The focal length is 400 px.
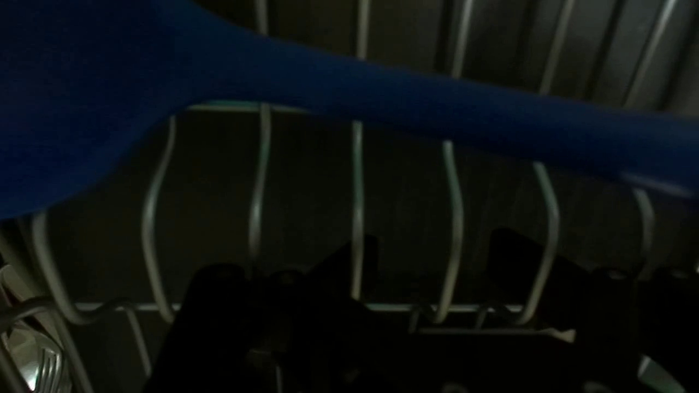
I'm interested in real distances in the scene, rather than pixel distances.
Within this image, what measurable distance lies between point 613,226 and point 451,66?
0.12 m

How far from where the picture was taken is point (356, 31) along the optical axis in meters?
0.16

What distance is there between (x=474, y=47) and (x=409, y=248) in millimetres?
97

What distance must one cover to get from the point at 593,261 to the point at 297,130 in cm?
17.0

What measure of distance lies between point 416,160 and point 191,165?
9.8cm

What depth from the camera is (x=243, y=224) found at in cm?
19.1

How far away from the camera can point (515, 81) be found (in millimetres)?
165

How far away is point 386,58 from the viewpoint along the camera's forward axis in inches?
6.37

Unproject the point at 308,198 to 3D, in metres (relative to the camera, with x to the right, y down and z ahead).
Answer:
(-0.020, 0.000, 0.184)

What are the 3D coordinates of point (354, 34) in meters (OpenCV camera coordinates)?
(0.001, -0.064, 0.157)

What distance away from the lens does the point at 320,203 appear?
7.31 inches

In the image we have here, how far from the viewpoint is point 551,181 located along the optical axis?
190 mm

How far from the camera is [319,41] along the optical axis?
15.8 cm

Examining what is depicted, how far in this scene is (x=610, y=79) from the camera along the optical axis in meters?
0.16

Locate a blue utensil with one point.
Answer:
(329, 99)
